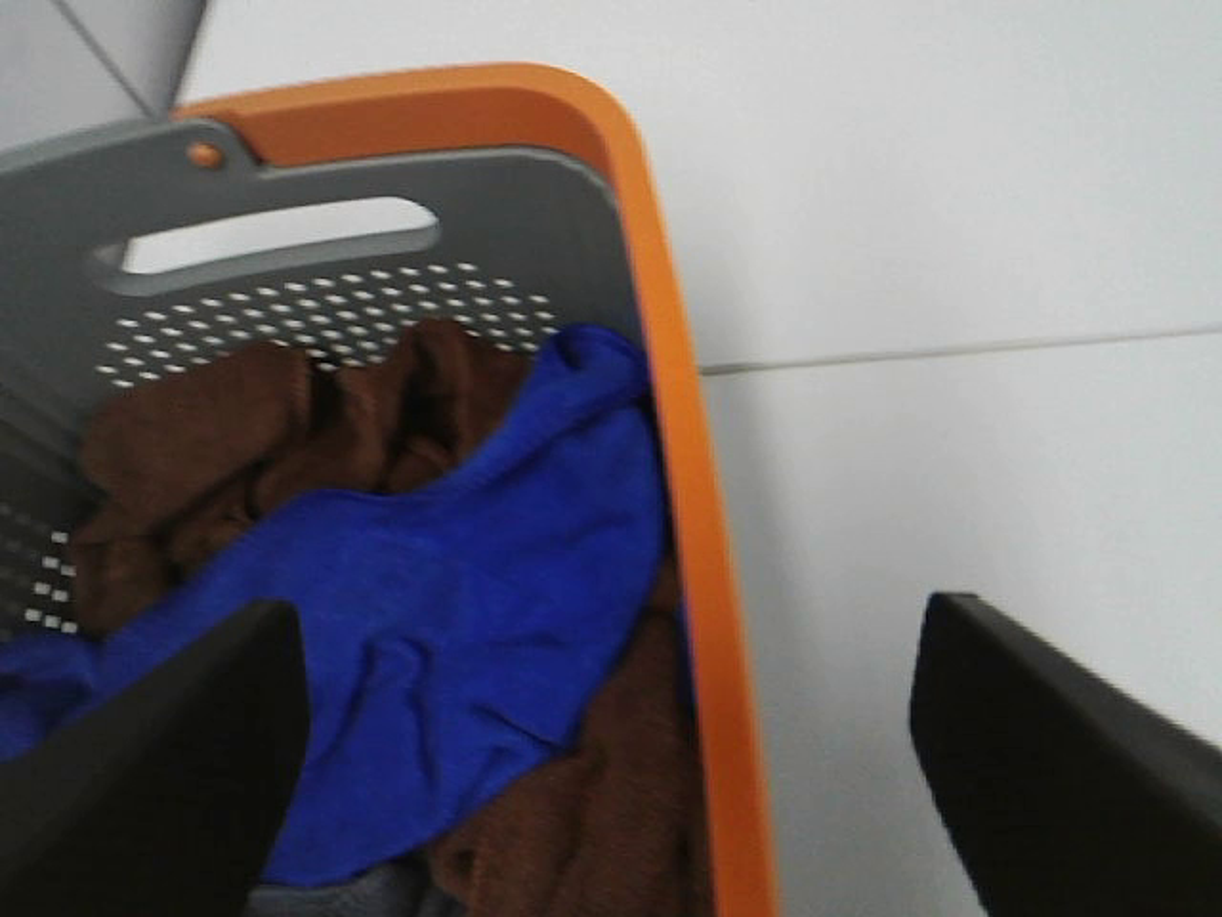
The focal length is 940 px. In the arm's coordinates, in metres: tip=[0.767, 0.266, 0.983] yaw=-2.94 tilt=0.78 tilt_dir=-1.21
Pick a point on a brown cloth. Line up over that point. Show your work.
Brown cloth: at (210, 447)
Going straight down, the gripper lands at: (683, 755)
Error right in the picture ≈ -0.170 m
Error up in the picture ≈ 0.108 m
Picture right, in the arm's axes = (cos(yaw), sin(yaw)) = (cos(-2.94), sin(-2.94)) = (-0.980, -0.200)
Picture up, in the arm's axes = (-sin(yaw), cos(yaw)) = (0.200, -0.980)
Move = error right · picture right + error up · picture up = -0.170 · (-0.980, -0.200) + 0.108 · (0.200, -0.980) = (0.188, -0.072) m
Target = tip + move = (0.767, 0.266) + (0.188, -0.072) = (0.955, 0.194) m
Distance to move = √(0.188² + (-0.072)²) = 0.201 m
Already lined up (within 0.02 m)? 0.201 ≥ 0.02, so no
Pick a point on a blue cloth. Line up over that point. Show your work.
Blue cloth: at (468, 602)
Going straight down, the gripper lands at: (683, 755)
Error right in the picture ≈ -0.077 m
Error up in the picture ≈ 0.054 m
Picture right, in the arm's axes = (cos(yaw), sin(yaw)) = (cos(-2.94), sin(-2.94)) = (-0.980, -0.200)
Picture up, in the arm's axes = (-sin(yaw), cos(yaw)) = (0.200, -0.980)
Move = error right · picture right + error up · picture up = -0.077 · (-0.980, -0.200) + 0.054 · (0.200, -0.980) = (0.086, -0.038) m
Target = tip + move = (0.767, 0.266) + (0.086, -0.038) = (0.853, 0.228) m
Distance to move = √(0.086² + (-0.038)²) = 0.094 m
Already lined up (within 0.02 m)? 0.094 ≥ 0.02, so no
